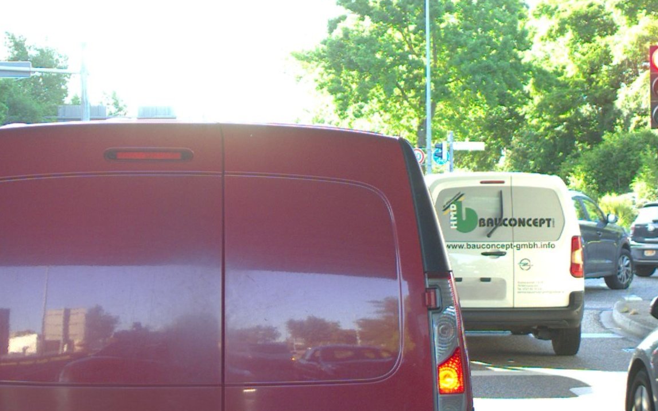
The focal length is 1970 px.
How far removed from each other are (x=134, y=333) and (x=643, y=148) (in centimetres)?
7478

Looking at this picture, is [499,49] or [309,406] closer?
[309,406]

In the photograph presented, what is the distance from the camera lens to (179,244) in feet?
16.6

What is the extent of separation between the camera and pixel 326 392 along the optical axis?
16.7ft

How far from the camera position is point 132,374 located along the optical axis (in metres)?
5.04

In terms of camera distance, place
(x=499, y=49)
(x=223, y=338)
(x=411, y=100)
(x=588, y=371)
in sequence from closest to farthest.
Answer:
1. (x=223, y=338)
2. (x=588, y=371)
3. (x=499, y=49)
4. (x=411, y=100)

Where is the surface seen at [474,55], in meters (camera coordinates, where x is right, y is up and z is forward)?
(5.18, 5.31, 70.62)

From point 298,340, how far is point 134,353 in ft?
1.40

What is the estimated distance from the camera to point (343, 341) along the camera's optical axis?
5.12 metres

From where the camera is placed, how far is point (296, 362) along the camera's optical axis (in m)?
5.08

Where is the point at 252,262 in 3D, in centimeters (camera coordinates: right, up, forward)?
(-20, -15, 508)

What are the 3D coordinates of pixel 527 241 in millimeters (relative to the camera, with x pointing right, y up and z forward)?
(1901, -349, 18921)

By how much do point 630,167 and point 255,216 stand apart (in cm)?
7501

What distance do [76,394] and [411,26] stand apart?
234ft

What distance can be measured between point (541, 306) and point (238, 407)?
14088 millimetres

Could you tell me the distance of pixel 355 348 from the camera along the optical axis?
16.8 ft

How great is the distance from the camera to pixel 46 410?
507 centimetres

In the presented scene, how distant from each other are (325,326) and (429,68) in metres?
68.5

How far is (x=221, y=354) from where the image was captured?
16.6 ft

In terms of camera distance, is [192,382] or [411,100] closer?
[192,382]

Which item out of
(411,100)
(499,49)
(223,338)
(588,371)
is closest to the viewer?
(223,338)

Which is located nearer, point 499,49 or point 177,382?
point 177,382

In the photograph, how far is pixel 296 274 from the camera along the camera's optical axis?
199 inches
